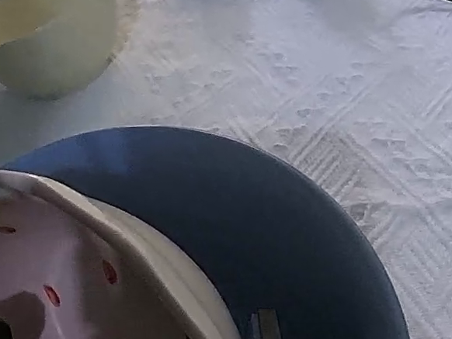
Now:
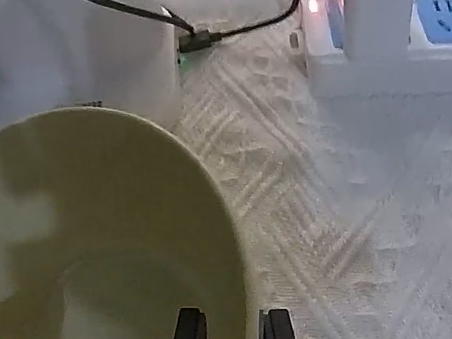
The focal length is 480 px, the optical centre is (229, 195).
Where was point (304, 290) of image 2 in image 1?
[146, 39]
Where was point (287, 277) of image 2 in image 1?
[141, 36]
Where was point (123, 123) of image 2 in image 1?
out of view
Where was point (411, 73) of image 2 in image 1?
out of view
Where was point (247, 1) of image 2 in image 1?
out of view
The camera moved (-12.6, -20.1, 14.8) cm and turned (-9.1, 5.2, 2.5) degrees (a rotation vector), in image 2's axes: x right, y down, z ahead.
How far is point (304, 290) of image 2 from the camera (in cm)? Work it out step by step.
Same point in image 1: (146, 39)
Lens distortion: too large to triangulate
Depth ≈ 16.8 cm
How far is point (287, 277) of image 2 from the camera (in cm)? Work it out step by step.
Same point in image 1: (141, 36)
Lens distortion: too large to triangulate
Depth ≈ 17.1 cm
